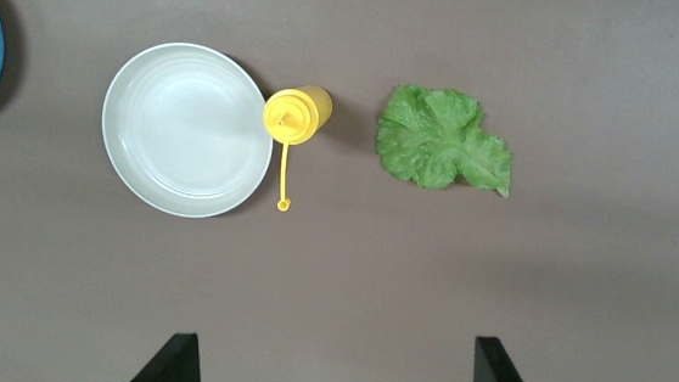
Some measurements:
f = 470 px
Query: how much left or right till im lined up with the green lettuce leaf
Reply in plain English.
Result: Compared with the fingertips, the green lettuce leaf sits off to the side by 9.4 cm to the right.
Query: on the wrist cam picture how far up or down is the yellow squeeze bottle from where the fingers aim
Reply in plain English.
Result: Relative to where the jaws point in the wrist view, the yellow squeeze bottle is 8.3 cm up.
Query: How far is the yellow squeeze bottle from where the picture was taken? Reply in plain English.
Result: Measured from the camera, the yellow squeeze bottle is 38.8 cm away.
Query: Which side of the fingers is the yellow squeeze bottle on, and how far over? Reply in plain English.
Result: With respect to the gripper tips, the lateral displacement of the yellow squeeze bottle is 4.9 cm to the left.
